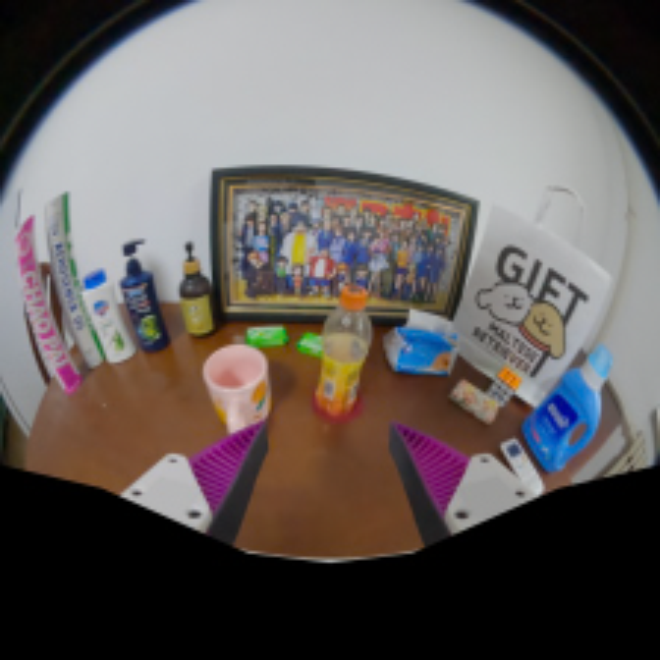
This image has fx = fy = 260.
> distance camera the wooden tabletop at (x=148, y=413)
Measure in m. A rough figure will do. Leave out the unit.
0.34
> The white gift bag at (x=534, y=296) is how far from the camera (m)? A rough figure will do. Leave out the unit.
0.38
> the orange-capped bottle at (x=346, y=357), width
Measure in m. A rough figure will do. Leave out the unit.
0.05
